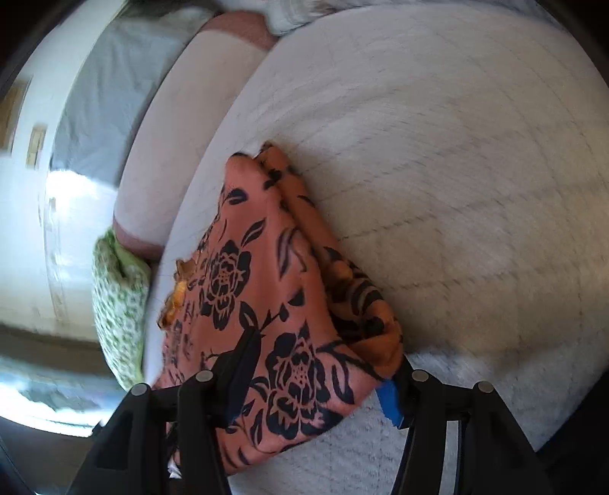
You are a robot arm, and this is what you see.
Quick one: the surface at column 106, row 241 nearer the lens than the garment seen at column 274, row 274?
No
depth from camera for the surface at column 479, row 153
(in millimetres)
88
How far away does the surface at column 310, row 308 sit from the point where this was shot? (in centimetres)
10.9
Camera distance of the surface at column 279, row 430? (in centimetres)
11.0
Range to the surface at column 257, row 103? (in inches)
11.7
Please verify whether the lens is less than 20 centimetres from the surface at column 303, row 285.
Yes
